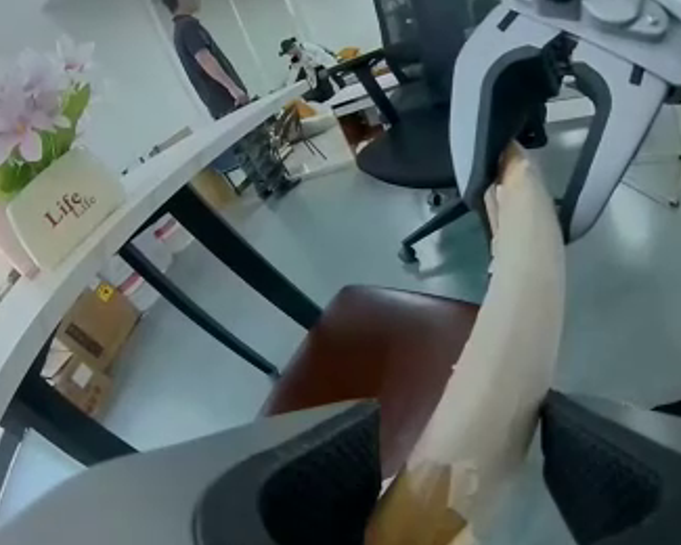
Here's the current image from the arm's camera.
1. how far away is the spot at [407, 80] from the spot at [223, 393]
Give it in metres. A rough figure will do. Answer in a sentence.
They're about 1.73 m apart.
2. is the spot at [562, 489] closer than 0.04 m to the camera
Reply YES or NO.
NO
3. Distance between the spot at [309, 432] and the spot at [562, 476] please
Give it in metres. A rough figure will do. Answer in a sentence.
It comes to 0.07 m.
